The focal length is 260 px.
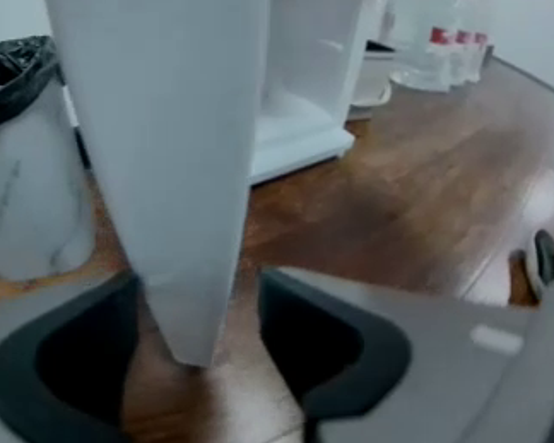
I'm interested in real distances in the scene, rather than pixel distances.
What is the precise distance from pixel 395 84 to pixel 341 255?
81.7cm

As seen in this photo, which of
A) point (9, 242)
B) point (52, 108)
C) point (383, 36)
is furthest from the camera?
point (383, 36)

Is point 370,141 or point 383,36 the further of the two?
point 383,36

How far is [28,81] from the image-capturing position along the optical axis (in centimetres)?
11.2

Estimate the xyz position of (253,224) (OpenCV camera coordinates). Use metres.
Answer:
(-0.036, 0.006, 0.421)

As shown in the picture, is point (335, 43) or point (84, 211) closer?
point (84, 211)

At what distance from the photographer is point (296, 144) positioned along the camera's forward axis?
1.604ft

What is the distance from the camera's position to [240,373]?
299 mm

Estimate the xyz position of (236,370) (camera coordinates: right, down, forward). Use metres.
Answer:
(-0.036, 0.175, 0.300)

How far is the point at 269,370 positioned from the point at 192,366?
88mm

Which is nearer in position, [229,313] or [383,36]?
[229,313]

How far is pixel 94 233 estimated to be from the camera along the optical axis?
0.326 m

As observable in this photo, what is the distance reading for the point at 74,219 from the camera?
0.255 meters

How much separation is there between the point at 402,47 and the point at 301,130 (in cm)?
73.4

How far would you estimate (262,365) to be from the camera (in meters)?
0.310

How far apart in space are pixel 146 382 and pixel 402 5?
126.4 centimetres

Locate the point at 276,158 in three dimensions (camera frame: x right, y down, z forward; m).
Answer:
(0.001, -0.110, 0.458)

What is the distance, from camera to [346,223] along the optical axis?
0.463 metres

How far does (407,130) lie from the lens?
0.700m

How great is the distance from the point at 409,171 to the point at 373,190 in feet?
0.439

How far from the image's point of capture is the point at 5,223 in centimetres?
17.1

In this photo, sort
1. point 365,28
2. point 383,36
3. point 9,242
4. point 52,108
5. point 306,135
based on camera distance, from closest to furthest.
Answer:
point 52,108
point 9,242
point 365,28
point 306,135
point 383,36

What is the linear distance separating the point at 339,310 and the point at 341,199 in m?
0.422
